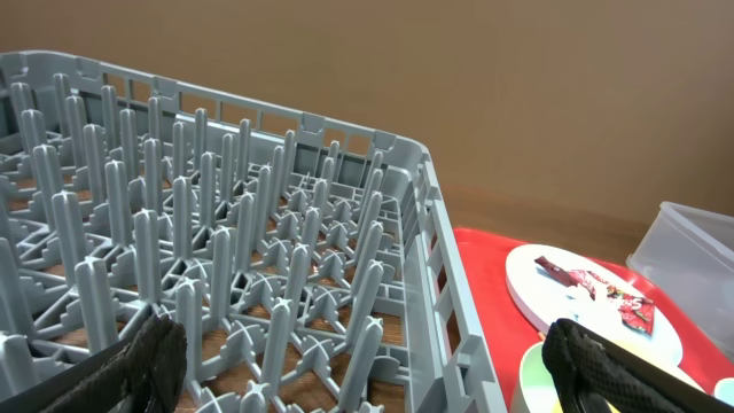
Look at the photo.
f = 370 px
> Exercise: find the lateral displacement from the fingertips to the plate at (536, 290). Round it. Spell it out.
right nineteen centimetres
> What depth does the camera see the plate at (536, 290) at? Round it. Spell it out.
forty-two centimetres
